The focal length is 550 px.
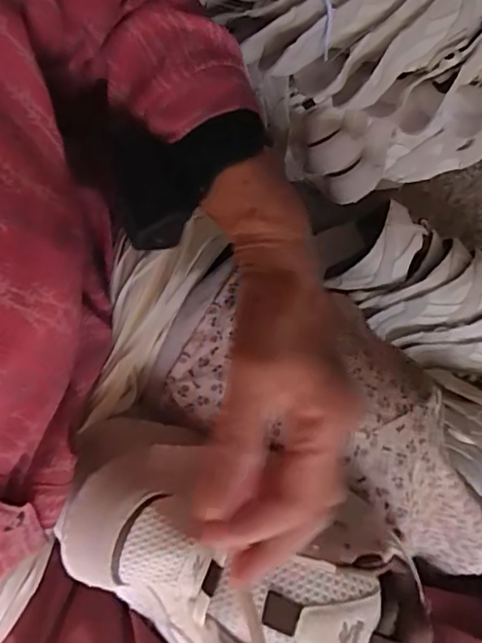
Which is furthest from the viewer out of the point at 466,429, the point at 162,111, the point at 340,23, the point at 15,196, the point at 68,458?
the point at 466,429

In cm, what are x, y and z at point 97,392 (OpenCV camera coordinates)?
(-9.6, 4.1, 39.4)

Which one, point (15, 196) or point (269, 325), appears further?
point (269, 325)

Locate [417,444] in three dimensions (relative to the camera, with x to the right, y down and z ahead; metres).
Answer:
(0.118, 0.074, 0.404)

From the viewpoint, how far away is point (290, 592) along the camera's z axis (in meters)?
0.348

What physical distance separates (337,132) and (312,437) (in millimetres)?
416

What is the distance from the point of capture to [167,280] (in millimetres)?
404

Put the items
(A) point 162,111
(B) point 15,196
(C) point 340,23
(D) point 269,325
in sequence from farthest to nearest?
(C) point 340,23
(A) point 162,111
(D) point 269,325
(B) point 15,196

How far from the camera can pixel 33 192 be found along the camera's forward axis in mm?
236

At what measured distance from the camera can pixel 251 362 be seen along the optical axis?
0.833ft

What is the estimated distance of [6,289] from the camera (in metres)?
0.228

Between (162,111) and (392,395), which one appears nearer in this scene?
(162,111)

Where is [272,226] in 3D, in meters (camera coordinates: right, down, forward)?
(0.016, -0.050, 0.275)

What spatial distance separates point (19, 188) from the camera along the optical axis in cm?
22.7

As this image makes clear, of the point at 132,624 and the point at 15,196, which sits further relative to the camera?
the point at 132,624

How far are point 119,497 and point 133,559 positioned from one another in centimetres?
3.1

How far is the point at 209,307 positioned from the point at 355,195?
1.006 feet

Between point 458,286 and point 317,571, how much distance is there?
1.479 ft

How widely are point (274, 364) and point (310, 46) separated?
15.72 inches

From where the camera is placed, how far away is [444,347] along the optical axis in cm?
72.7

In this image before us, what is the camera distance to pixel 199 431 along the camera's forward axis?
1.438 ft

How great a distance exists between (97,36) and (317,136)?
0.370 meters

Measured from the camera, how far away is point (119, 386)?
1.339 feet
